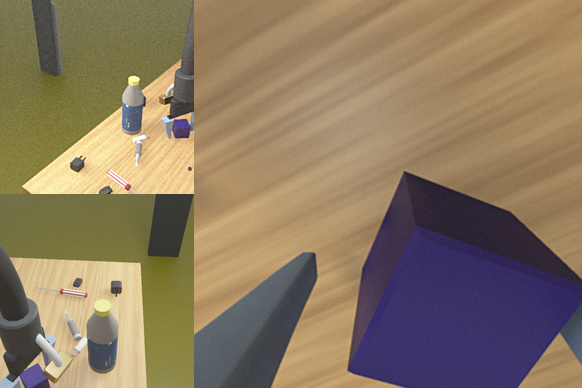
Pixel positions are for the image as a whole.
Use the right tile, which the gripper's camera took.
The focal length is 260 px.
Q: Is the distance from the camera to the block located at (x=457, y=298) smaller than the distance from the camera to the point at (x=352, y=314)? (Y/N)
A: Y
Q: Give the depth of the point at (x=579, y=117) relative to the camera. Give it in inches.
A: Looks like 3.3 inches.
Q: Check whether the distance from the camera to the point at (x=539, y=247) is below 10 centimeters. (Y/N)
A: Y
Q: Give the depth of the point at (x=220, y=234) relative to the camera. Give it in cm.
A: Depth: 10.0 centimeters.
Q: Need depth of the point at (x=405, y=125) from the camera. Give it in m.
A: I'd say 0.085 meters.
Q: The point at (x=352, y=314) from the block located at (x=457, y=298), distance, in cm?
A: Straight line: 7.0 centimeters.
